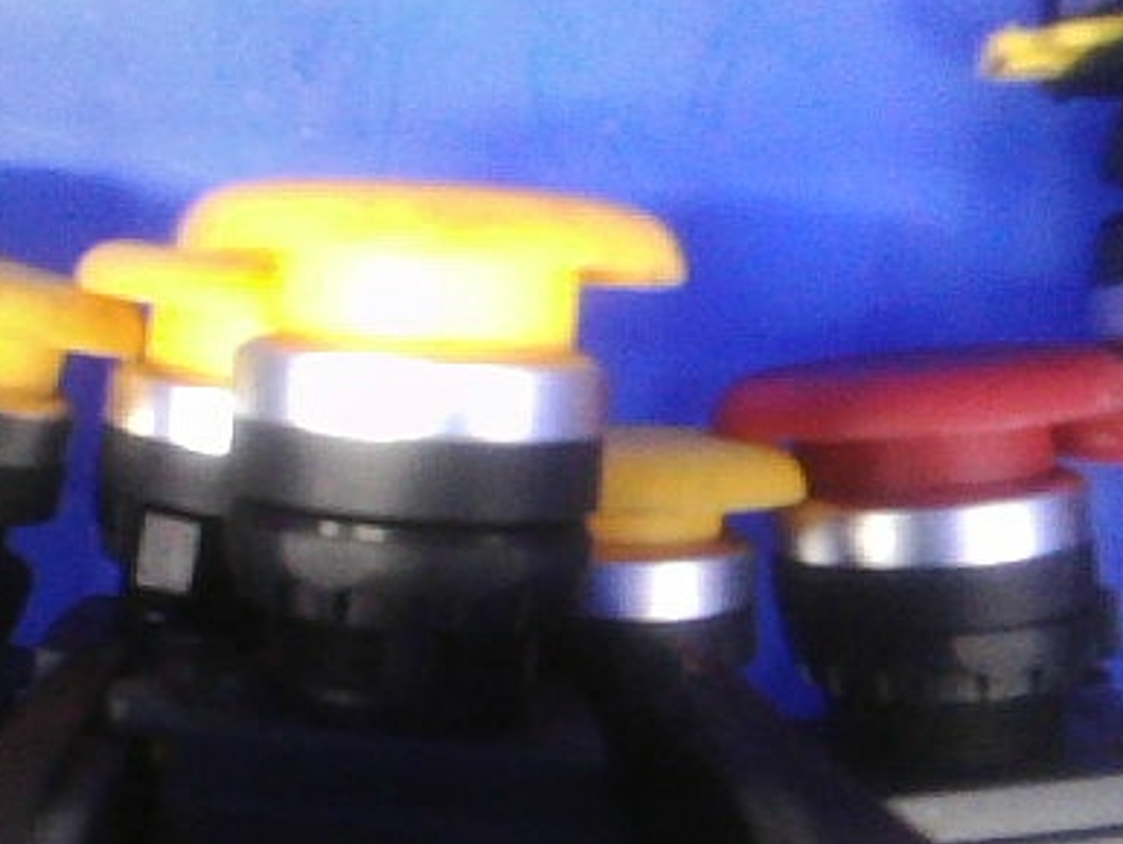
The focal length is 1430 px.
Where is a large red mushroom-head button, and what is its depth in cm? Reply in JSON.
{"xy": [888, 429], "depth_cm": 12.7}
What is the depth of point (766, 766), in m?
0.090
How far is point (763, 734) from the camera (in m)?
0.095
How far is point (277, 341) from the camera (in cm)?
10.1
